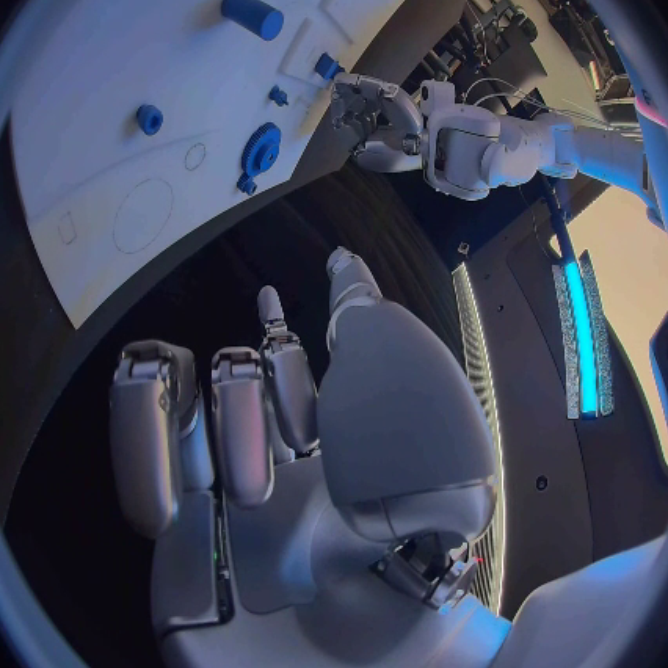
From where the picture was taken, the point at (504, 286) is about 183 cm away.
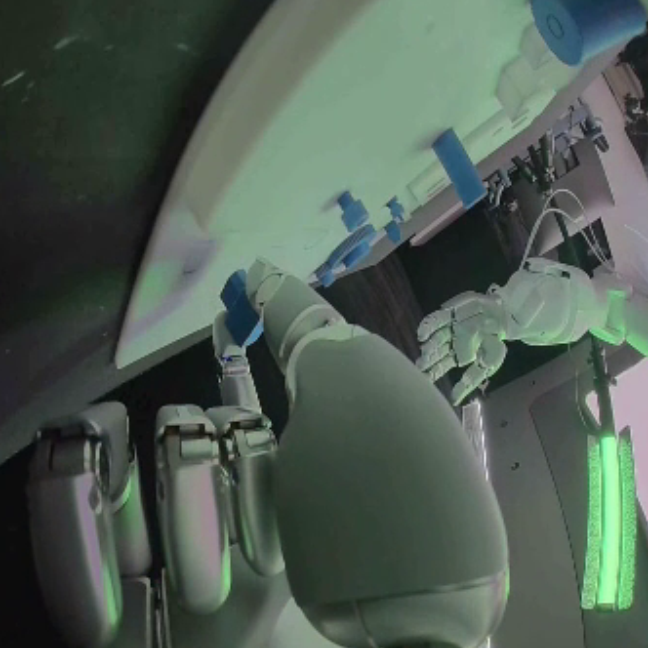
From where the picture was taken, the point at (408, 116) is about 9 cm away.
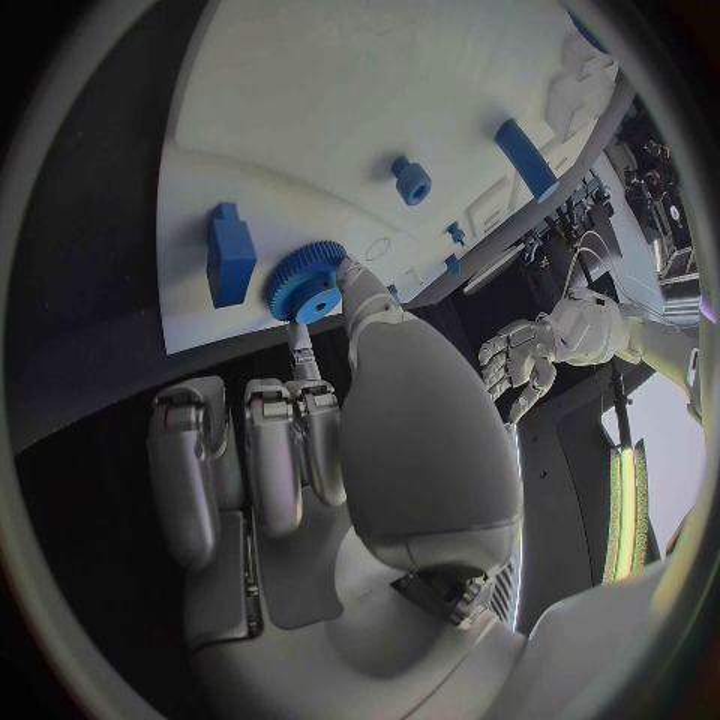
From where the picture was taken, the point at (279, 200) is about 7 cm away.
